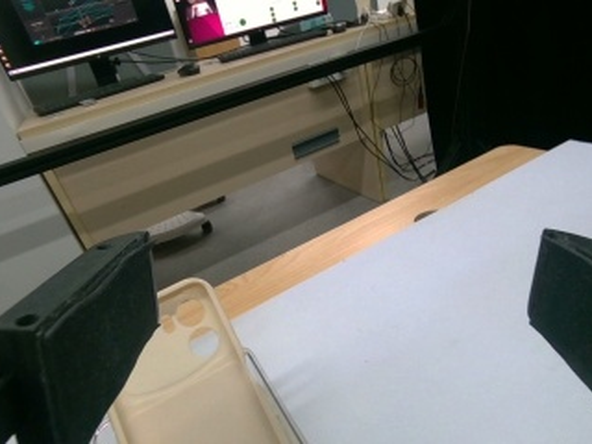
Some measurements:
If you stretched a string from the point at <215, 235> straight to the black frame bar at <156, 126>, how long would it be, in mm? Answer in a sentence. A straight line from the point at <215, 235> to the black frame bar at <156, 126> would be 1001 millimetres long.
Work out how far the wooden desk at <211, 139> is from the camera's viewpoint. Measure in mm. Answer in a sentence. The wooden desk at <211, 139> lies at roughly 1402 millimetres from the camera.
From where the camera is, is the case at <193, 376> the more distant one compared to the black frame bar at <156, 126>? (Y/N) N
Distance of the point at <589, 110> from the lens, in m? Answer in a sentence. Relative to the camera, the point at <589, 110> sits at a depth of 1.238 metres.
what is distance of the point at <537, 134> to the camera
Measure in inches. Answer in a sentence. The estimated depth of the point at <537, 134> from the camera is 55.8 inches.
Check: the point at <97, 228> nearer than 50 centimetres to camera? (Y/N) N
